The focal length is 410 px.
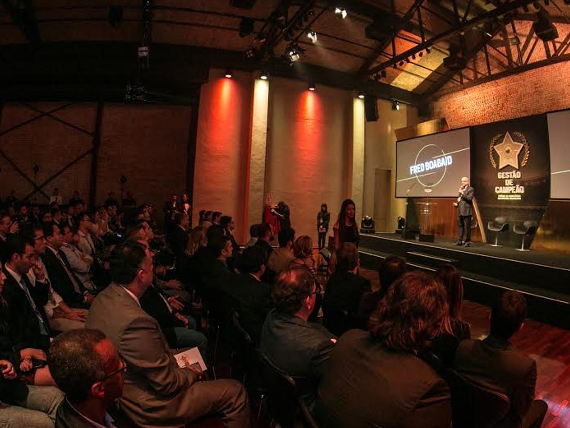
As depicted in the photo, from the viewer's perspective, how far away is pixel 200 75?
33.1 ft

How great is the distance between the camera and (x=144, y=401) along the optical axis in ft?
6.15

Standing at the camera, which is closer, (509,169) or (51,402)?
(51,402)

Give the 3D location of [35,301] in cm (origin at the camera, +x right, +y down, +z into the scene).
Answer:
(-183, 64, 288)

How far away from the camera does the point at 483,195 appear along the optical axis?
10.5 metres

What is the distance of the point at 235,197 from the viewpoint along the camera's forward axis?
10.7 meters

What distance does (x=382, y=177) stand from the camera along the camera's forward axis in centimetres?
1317

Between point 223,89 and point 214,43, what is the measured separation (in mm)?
1096

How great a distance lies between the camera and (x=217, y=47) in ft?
33.2

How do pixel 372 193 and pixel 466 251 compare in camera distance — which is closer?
pixel 466 251

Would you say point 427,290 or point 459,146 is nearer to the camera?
point 427,290

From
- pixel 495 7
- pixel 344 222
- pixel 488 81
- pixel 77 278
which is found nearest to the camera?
pixel 77 278

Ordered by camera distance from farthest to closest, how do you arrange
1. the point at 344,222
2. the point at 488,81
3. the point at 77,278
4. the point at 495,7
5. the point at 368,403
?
the point at 488,81 → the point at 495,7 → the point at 344,222 → the point at 77,278 → the point at 368,403

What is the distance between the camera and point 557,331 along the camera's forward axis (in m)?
5.25

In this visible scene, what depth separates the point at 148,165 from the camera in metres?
11.7

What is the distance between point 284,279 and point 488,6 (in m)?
9.92

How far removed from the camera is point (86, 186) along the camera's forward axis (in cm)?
1153

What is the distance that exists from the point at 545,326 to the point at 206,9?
841 cm

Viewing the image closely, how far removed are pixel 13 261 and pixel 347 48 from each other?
9.94 metres

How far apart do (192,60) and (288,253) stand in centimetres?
750

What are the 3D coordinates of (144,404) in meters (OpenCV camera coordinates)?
(-0.65, 0.88, 1.87)

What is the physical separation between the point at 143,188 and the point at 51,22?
469 centimetres

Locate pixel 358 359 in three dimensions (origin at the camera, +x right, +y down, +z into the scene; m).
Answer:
(0.26, 0.53, 1.53)
